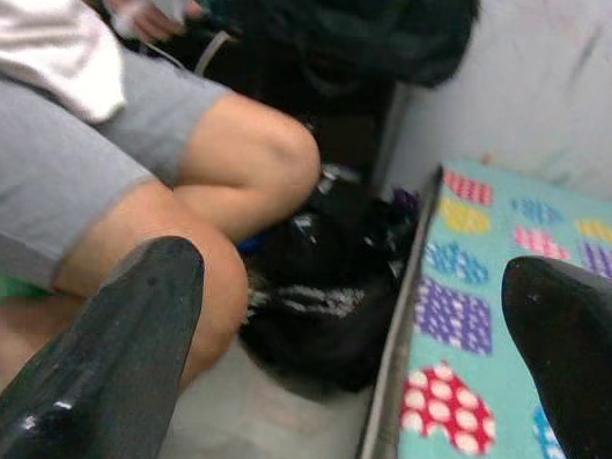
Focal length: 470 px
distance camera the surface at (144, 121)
627 mm.

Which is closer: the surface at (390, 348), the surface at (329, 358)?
The surface at (390, 348).

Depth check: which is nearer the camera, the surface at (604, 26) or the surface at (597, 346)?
The surface at (597, 346).

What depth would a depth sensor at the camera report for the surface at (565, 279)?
82 mm.

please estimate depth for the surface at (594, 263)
944 mm.

